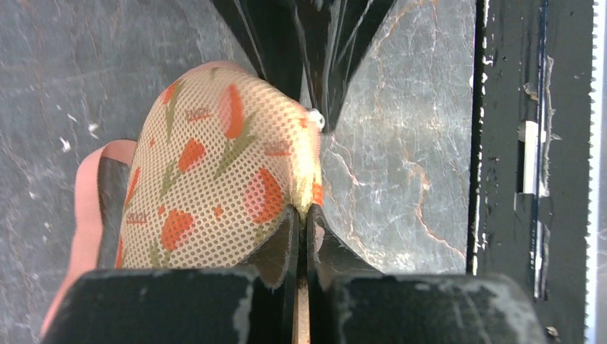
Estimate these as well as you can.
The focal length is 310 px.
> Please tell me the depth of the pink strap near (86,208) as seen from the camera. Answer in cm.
24.7cm
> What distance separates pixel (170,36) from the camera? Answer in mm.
259mm
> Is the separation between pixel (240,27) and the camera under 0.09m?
no
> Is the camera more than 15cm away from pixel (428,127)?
yes
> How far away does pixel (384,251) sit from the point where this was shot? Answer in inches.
10.8in
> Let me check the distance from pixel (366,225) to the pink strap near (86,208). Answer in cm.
23.3cm
